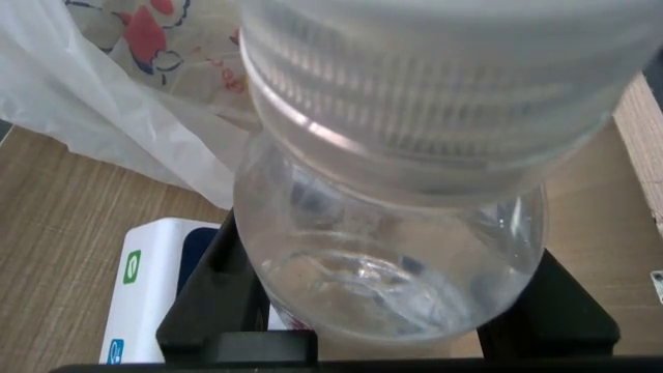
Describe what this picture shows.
A clear container with a ridged lid is held close to the camera by black gripper fingers, above a wood-grain surface with a white printed bag and a white object with green and blue marks.
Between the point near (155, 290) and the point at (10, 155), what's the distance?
Roughly 11.9 cm
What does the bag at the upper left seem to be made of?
It seems to be made of thin plastic.
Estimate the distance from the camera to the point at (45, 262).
Roughly 19.2 cm
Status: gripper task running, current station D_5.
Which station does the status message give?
The status message gives station D_5.
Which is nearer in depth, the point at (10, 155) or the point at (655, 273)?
The point at (10, 155)
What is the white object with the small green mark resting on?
It is resting on a brown wood-grain surface.
